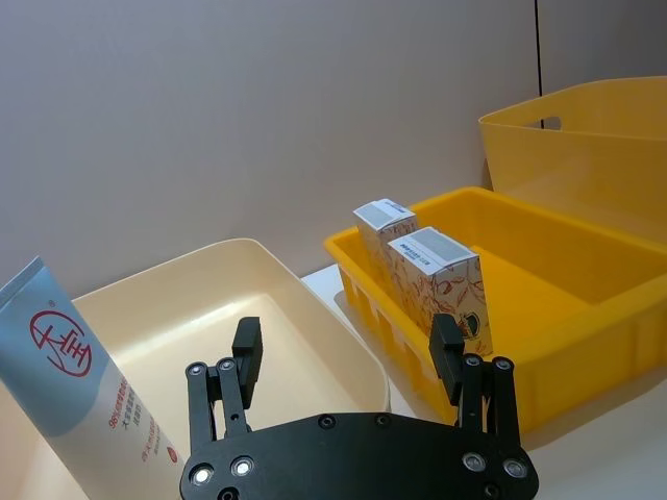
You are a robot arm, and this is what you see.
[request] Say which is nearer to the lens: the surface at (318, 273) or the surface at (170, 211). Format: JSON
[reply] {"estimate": "surface at (170, 211)"}
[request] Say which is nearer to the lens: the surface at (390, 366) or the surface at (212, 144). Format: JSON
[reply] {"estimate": "surface at (390, 366)"}
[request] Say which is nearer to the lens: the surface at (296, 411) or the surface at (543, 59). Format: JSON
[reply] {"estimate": "surface at (296, 411)"}
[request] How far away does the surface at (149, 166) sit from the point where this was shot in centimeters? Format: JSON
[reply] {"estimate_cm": 41.5}
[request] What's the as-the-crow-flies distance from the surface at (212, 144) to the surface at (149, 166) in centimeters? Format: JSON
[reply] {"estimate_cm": 6.7}
